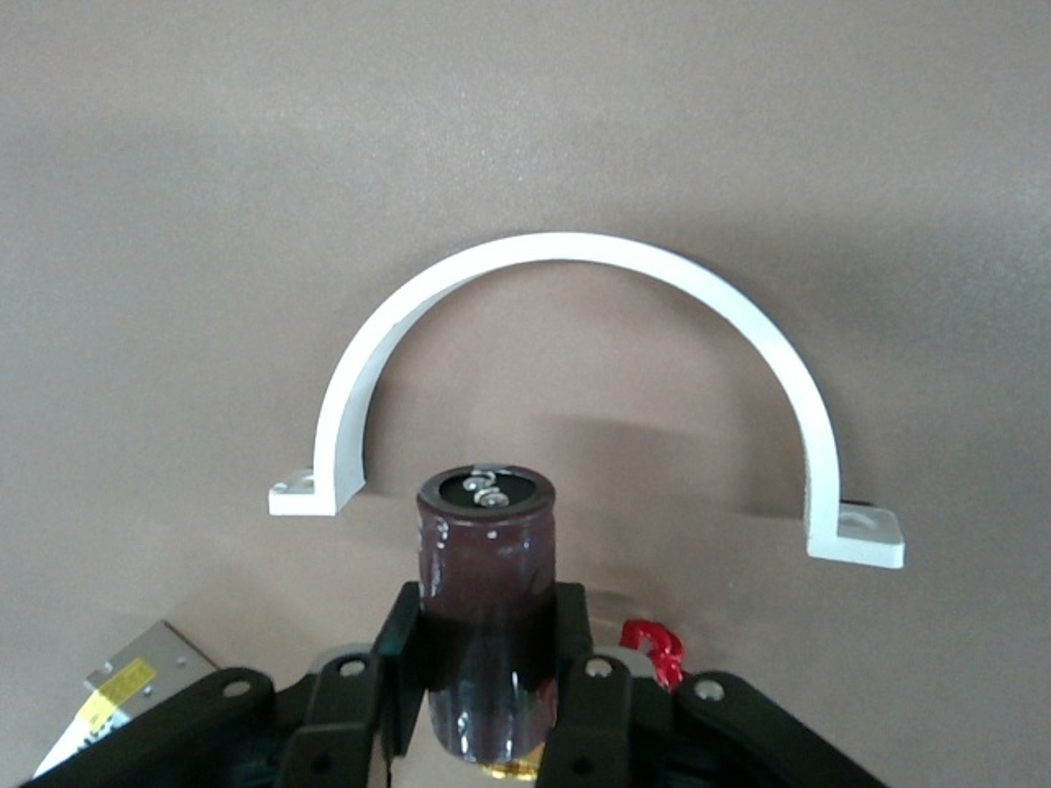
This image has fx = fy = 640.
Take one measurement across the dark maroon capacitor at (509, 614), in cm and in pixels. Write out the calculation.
True size ≈ 2.8 cm
Edge pixels: (426, 616), (554, 613)
Apparent size = √((554 - 426)² + (616 - 613)²) = 128 px
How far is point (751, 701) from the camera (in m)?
0.107
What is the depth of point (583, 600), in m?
0.151
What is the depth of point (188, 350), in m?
0.234
